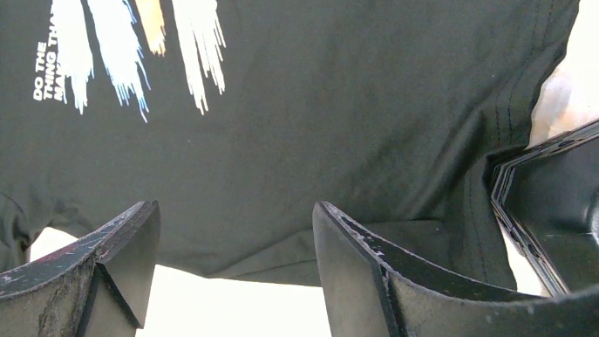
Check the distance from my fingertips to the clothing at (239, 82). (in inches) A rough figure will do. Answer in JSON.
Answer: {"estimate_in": 6}
